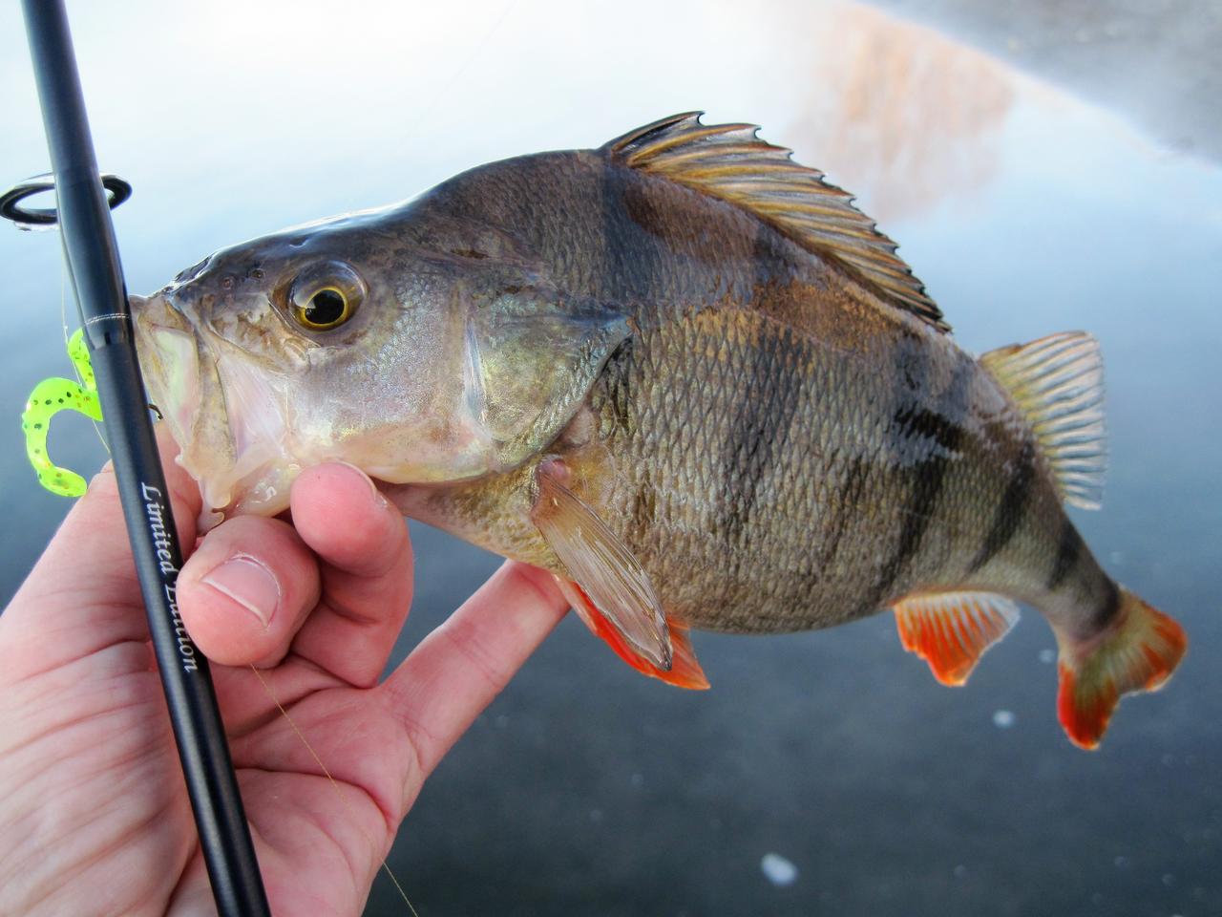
### Compute the depth of the fish in camera coordinates.
1: 2.4 centimetres 2: 11.6 centimetres 3: 25.3 centimetres 4: 5.3 centimetres
3

### How wide is the green soft plastic lure, for grasping purposes?
1.4 centimetres

### Along whichever side is longest, how long is the fish?
1: 23.2 centimetres 2: 11.1 centimetres
1

### Find the depth of the green soft plastic lure.
1: 22.5 centimetres 2: 42.7 centimetres 3: 11.9 centimetres 4: 6.3 centimetres
1

